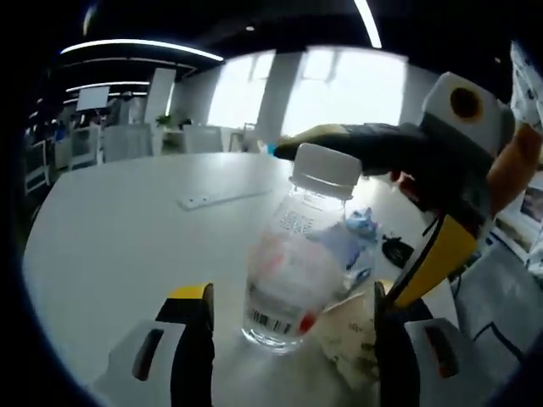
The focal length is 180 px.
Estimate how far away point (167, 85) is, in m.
3.35
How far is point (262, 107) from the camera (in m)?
2.92
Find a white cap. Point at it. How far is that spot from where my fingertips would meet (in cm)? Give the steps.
Where the fingertips would meet: at (284, 277), depth ≈ 12.4 cm
White cap: at (327, 171), depth ≈ 7.5 cm
Forward = object depth - fingertip depth = 7.5 - 12.4 = -4.9 cm
Right of the fingertips ≈ 1.9 cm
Down from the fingertips ≈ -6.6 cm
Straight-line distance = √(forward² + right² + down²) = √((-4.9)² + 1.9² + (-6.6)²) = 8.4 cm
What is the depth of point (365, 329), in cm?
11.2
